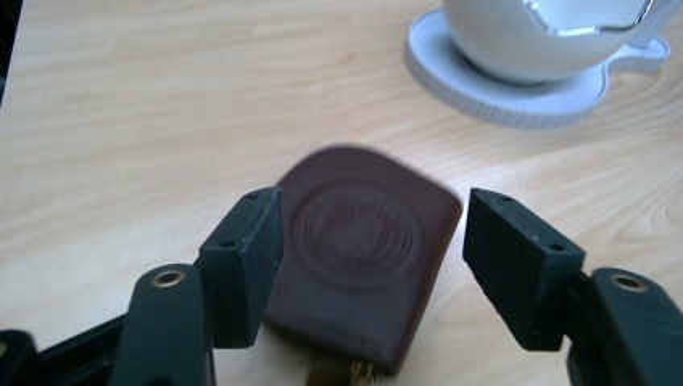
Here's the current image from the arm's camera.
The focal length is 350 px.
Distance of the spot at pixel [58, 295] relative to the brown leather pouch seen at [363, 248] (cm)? 14.2 cm or so.
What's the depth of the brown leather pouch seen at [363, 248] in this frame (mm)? Somewhere near 154 mm.
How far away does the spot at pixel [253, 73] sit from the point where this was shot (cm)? Approximately 27.4 cm.
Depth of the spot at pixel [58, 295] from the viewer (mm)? Looks like 160 mm.
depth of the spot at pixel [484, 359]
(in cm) 16.0 cm from the camera.
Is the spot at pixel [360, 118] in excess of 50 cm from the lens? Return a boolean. False
